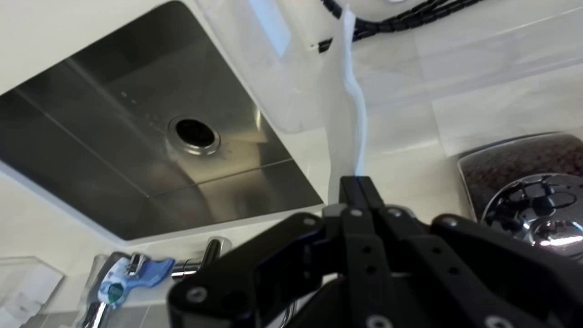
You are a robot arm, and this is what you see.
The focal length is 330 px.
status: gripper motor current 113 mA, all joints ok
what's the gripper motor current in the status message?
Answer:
113 mA
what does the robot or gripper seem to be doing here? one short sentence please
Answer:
it seems to be handling a thin white item by a sink.
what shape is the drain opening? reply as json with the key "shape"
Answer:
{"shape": "round"}
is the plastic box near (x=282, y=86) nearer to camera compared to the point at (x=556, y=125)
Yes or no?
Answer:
Yes
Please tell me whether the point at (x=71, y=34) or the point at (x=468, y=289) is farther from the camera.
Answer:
The point at (x=71, y=34)
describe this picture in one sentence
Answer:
a black gripper is over a white counter with a metal basin, a toothbrush, a black coiled cable and some shiny metal fixtures around it.
